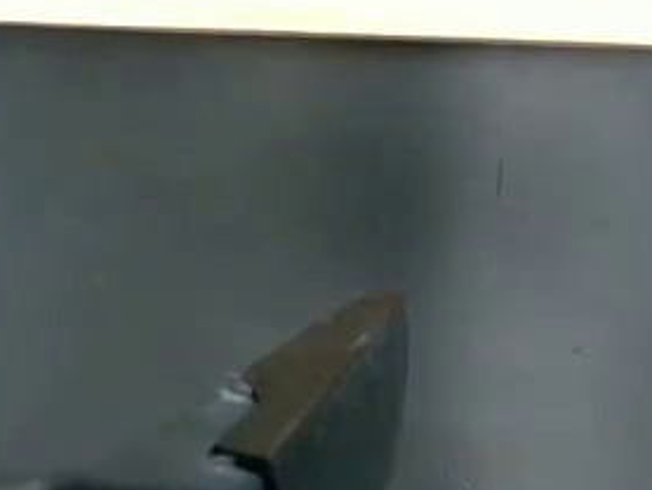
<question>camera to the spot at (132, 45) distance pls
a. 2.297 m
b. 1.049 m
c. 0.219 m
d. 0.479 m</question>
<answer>c. 0.219 m</answer>
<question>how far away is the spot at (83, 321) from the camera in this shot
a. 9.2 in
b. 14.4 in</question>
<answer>a. 9.2 in</answer>
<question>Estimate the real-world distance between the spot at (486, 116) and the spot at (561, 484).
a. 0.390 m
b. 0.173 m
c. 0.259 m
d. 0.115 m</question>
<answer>d. 0.115 m</answer>
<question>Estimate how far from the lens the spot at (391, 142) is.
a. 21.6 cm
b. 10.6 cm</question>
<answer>a. 21.6 cm</answer>
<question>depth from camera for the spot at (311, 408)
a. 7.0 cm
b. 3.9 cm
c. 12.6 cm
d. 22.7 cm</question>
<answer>a. 7.0 cm</answer>
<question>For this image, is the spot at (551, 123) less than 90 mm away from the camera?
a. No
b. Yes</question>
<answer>a. No</answer>
